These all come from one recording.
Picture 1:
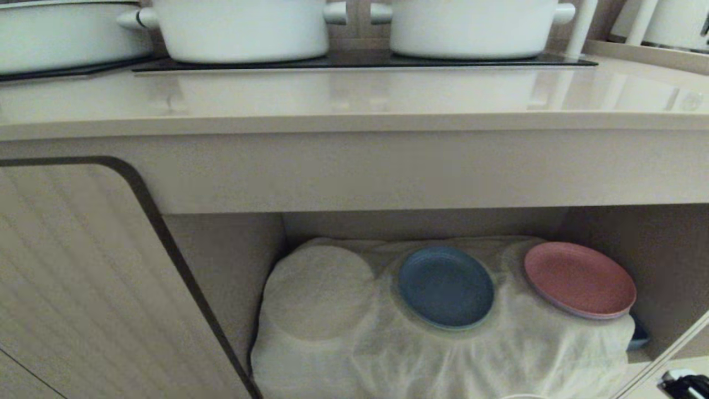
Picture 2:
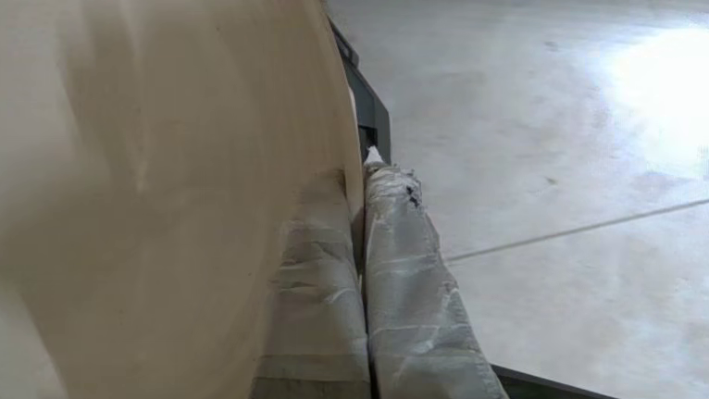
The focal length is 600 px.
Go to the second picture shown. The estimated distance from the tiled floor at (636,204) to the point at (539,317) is 15.3 centimeters.
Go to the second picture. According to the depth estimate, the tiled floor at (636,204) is 62.3 centimeters from the camera.
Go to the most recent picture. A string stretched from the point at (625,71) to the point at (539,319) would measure 26.9 centimeters.
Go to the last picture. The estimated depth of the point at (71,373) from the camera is 18.5 centimeters.
